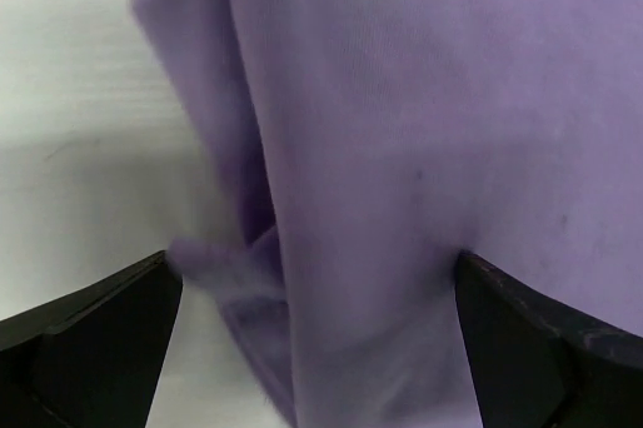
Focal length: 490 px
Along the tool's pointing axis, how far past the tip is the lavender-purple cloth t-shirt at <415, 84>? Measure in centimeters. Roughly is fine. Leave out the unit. 2
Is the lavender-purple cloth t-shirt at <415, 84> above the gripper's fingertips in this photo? yes
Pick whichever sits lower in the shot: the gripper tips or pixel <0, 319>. pixel <0, 319>
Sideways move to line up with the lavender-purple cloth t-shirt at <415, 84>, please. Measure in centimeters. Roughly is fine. 3 right
